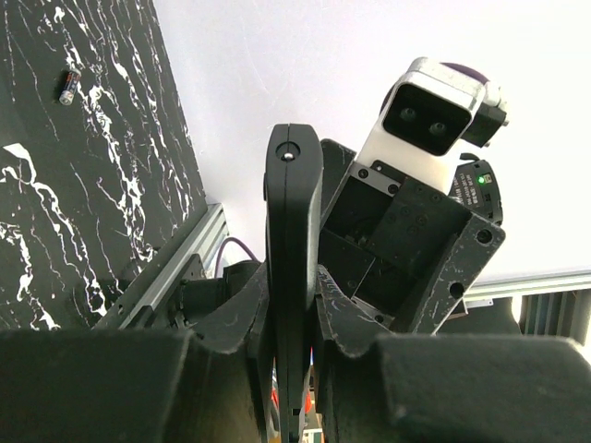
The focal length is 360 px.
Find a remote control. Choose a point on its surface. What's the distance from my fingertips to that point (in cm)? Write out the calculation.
Where the fingertips would meet: pixel (292, 271), depth ≈ 14.9 cm
Remote control: pixel (294, 203), depth ≈ 7.8 cm
Ahead = object depth - fingertip depth = 7.8 - 14.9 = -7.1 cm
Right of the fingertips ≈ 0.1 cm
Down from the fingertips ≈ -2.4 cm
Straight-line distance = sqrt(ahead^2 + right^2 + down^2) = sqrt((-7.1)^2 + 0.1^2 + (-2.4)^2) = 7.5 cm
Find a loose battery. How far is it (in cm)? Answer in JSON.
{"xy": [67, 88], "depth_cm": 34.4}
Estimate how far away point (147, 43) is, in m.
0.539
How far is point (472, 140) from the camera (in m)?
0.197
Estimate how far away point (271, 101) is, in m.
0.701
